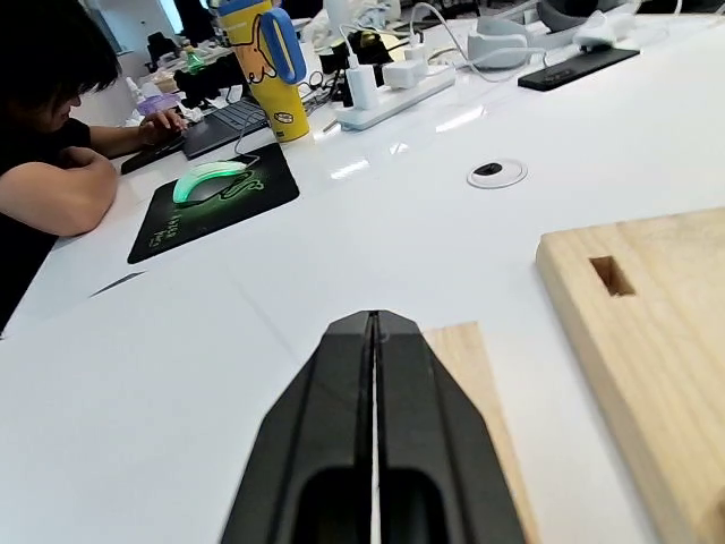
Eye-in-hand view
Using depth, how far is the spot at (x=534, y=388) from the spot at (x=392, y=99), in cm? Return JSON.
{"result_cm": 56}

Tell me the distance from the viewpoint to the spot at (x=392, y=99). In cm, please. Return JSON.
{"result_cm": 58}

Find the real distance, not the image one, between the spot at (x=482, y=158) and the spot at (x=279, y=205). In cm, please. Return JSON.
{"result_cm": 26}

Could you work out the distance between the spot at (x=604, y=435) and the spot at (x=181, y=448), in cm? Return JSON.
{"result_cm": 24}

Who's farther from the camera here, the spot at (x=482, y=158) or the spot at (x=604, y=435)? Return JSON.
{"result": "spot at (x=482, y=158)"}

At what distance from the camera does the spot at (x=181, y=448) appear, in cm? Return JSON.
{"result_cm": 22}

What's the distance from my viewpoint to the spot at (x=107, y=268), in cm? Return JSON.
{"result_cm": 46}

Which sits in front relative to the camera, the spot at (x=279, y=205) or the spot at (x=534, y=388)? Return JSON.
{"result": "spot at (x=534, y=388)"}

